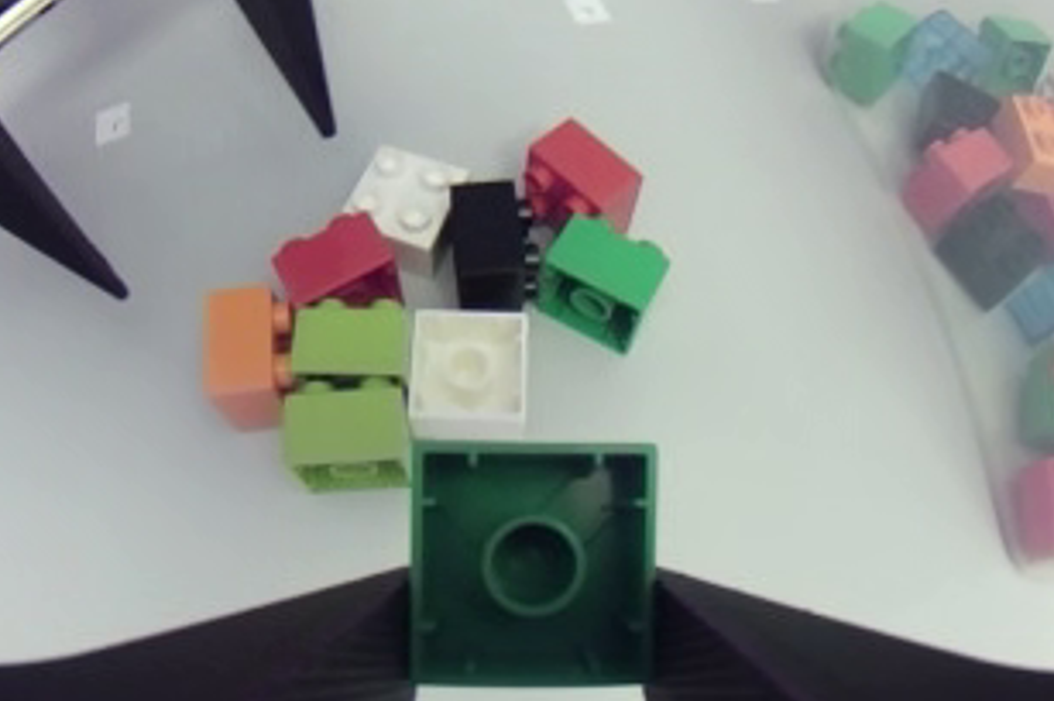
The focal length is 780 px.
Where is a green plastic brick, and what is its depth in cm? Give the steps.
Position in the image: (530, 510)
Opposite edges: (533, 444), (533, 685)
Apparent size = 685 - 444 = 241 px
True size ≈ 3.3 cm
Depth = focal length × true size / apparent size = 780 × 3.3 / 241 = 10.7 cm
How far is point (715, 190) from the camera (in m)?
0.27
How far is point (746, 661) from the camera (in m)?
0.06
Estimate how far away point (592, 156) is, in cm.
23.1
